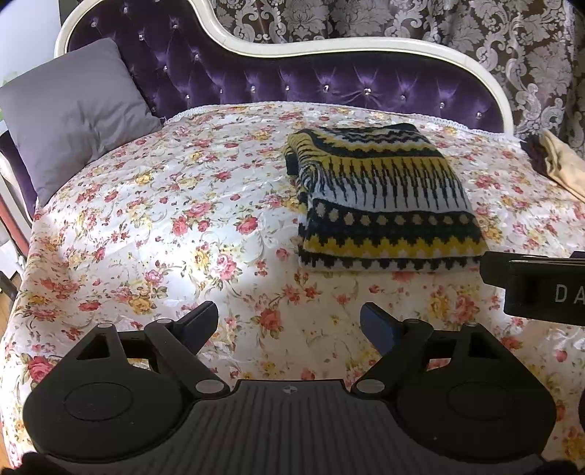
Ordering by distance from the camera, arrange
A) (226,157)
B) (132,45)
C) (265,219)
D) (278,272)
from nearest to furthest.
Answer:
(278,272), (265,219), (226,157), (132,45)

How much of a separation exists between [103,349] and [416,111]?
672 mm

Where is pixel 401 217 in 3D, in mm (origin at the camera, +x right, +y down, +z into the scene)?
(108, -26, 247)

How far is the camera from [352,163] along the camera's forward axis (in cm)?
28.6

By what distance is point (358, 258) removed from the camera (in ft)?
0.784

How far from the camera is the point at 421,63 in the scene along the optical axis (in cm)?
46.4

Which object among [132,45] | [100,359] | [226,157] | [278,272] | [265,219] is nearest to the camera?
[100,359]

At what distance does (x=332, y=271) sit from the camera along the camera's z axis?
255 millimetres

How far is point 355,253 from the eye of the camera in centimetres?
23.4

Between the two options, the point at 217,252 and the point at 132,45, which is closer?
the point at 217,252

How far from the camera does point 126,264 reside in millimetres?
289

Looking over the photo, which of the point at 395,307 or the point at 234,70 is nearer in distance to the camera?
the point at 395,307

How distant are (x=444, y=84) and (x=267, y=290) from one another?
58.8 centimetres

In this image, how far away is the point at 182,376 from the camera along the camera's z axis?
64 mm

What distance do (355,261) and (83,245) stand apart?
0.372 m

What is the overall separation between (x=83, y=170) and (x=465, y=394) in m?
0.654

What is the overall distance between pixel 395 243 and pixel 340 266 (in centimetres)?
5.4

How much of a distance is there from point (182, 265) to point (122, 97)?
0.481 meters

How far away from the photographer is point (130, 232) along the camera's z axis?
0.315 m

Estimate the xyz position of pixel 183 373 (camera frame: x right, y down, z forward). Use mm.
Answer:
(-29, 35, 65)

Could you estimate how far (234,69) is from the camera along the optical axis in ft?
1.944

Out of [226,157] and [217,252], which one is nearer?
[217,252]

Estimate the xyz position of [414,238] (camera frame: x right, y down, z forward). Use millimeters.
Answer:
(114, -5, 231)
